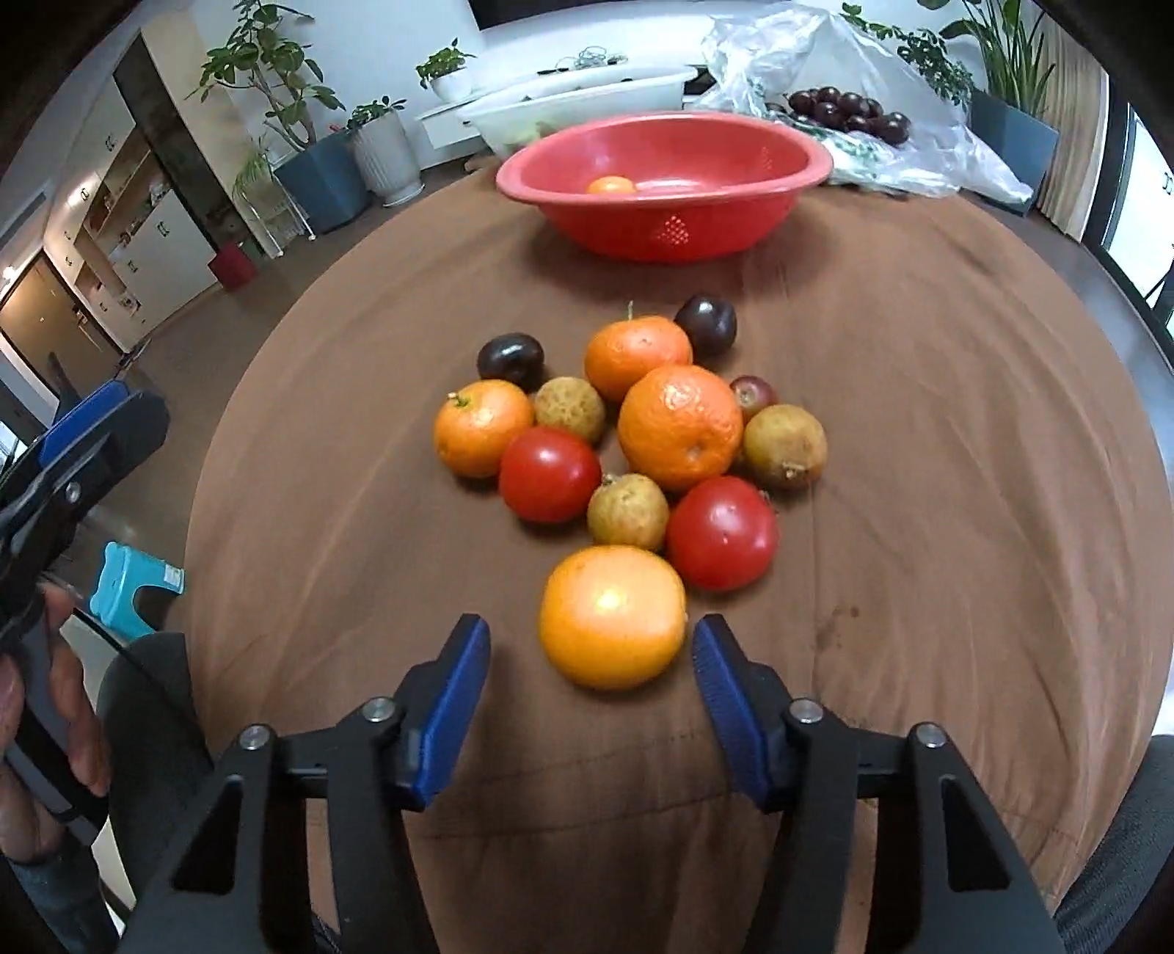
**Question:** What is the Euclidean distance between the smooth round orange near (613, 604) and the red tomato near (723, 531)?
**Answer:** 3.6 centimetres

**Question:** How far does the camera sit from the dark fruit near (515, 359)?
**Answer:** 17.3 centimetres

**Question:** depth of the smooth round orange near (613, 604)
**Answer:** 10.4 centimetres

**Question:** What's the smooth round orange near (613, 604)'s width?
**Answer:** 3.6 centimetres

